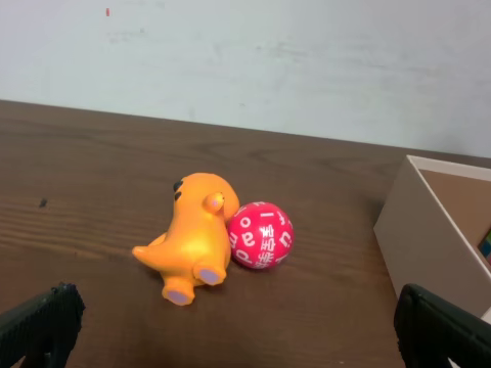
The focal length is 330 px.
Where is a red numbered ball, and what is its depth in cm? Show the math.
Position in the image: (261, 229)
Opposite edges: (255, 202), (267, 266)
Apparent span = √((267 − 255)² + (266 − 202)²) = 65 px
True span ≈ 5.9 cm
Distance = focal length × true span / apparent span = 330 × 5.9 / 65 = 30.0 cm
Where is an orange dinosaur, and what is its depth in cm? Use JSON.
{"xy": [187, 254], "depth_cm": 25.4}
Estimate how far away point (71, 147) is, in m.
0.483
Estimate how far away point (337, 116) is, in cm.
59.8
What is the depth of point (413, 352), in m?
0.090
